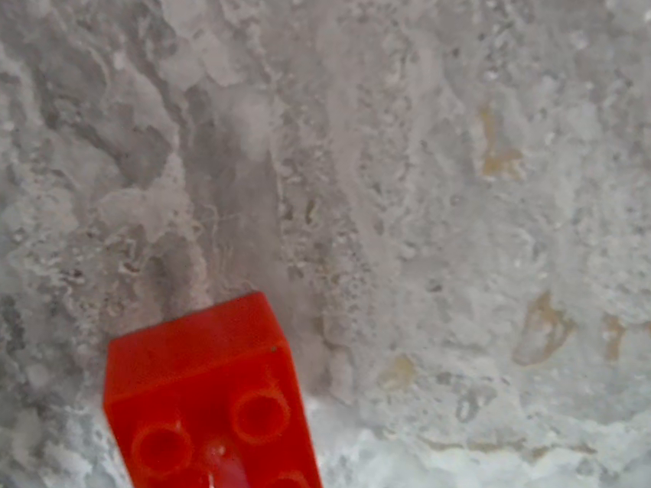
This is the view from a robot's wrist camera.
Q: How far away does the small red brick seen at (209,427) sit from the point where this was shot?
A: Approx. 8.1 cm
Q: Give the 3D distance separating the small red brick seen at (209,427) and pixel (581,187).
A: Approx. 8.5 cm
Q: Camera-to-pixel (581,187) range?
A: Approx. 11.4 cm
